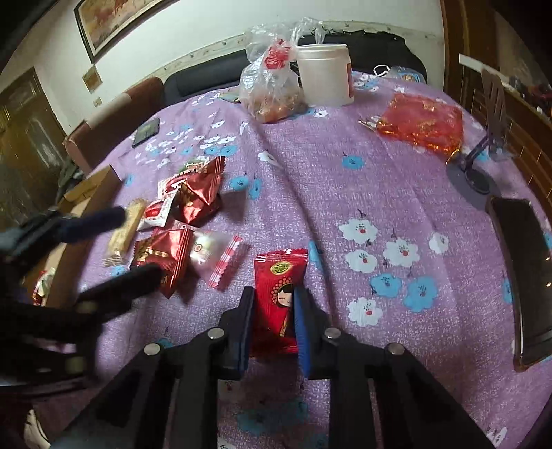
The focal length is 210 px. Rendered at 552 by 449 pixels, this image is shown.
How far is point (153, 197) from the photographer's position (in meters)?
0.235

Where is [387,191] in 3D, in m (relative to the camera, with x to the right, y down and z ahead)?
(0.099, -0.040, 0.161)

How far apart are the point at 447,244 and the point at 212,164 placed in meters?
0.208

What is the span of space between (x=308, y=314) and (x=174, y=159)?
292 millimetres

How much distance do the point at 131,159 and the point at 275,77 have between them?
13.28 inches

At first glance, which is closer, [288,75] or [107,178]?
[288,75]

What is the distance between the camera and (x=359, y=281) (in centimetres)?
12.5

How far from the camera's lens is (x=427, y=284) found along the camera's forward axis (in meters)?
0.110

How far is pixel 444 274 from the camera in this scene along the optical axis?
0.109m

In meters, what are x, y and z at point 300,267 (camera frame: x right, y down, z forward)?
(0.017, 0.017, 0.126)

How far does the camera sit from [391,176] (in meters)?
0.170

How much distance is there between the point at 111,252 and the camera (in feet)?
0.606

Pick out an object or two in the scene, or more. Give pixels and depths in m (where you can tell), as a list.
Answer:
- phone stand [477,181]
- cartoon girl [281,295]: 0.114 m
- clear pink-striped packet [217,256]
- red foil bag [421,124]: 0.187 m
- white tub [326,74]: 0.234 m

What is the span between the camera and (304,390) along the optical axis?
0.094 metres

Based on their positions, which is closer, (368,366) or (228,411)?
(368,366)

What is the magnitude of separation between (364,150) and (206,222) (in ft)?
0.579

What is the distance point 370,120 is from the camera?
23.3cm

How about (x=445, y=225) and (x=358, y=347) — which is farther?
(x=445, y=225)
